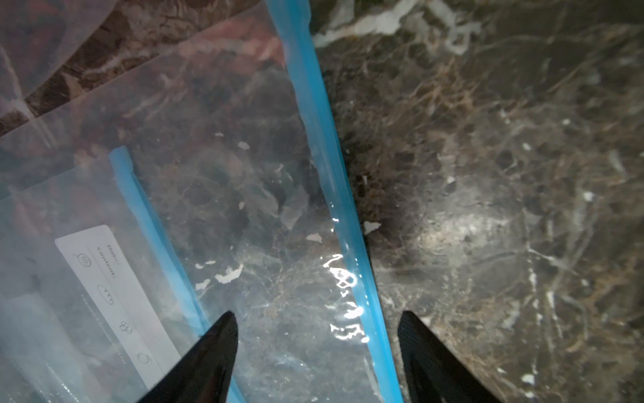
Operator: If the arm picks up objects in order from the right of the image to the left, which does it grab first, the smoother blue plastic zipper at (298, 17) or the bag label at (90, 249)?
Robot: the smoother blue plastic zipper
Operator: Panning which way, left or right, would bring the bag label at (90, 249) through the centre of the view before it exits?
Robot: left
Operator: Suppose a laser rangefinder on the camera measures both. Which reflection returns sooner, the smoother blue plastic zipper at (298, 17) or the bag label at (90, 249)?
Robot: the smoother blue plastic zipper
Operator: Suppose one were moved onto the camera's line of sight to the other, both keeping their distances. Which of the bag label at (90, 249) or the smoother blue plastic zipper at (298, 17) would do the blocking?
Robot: the smoother blue plastic zipper
